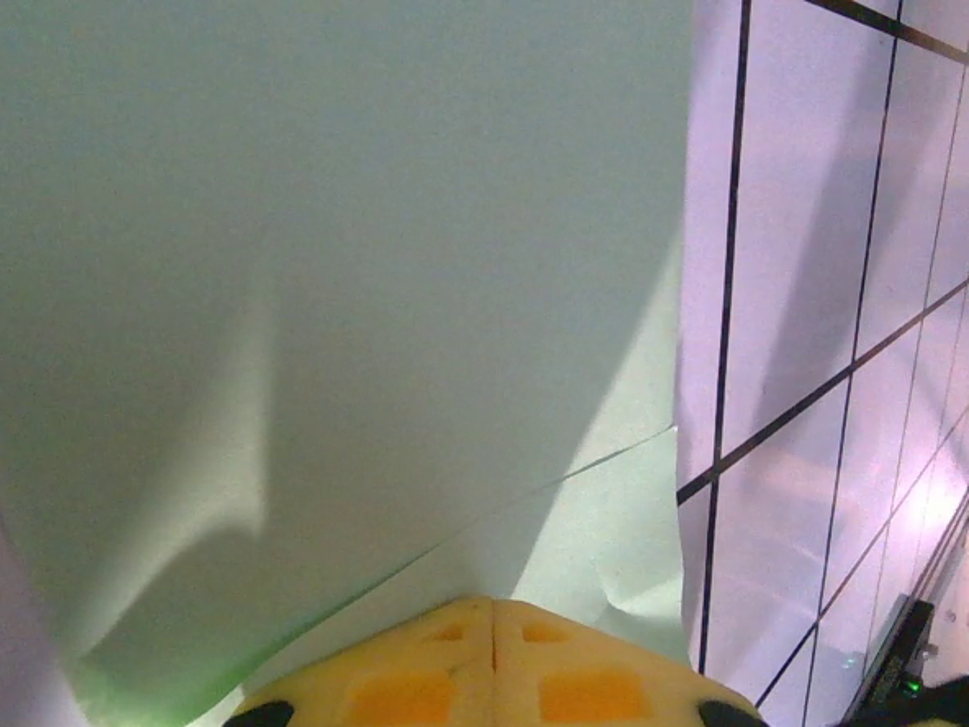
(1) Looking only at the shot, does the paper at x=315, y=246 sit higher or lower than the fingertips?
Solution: higher
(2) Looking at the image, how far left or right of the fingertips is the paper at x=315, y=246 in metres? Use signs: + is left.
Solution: 0.018
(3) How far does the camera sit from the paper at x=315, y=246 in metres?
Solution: 0.066
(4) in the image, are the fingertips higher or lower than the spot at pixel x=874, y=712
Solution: higher
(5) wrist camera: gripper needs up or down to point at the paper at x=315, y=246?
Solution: up
